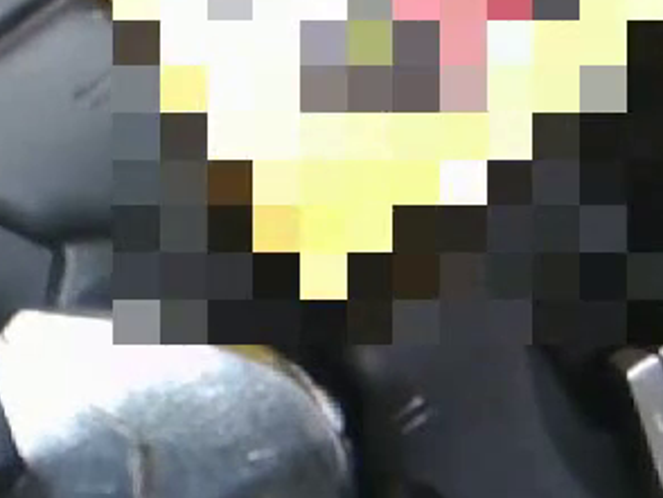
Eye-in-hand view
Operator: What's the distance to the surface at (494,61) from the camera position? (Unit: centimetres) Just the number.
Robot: 11
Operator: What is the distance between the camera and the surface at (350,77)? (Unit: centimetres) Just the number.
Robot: 10
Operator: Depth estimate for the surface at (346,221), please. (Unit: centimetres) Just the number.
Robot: 11
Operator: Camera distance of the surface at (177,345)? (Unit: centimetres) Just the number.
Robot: 11
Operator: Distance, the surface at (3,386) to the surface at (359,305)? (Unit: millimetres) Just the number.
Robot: 38
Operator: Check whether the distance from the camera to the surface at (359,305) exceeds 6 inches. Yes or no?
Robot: No.
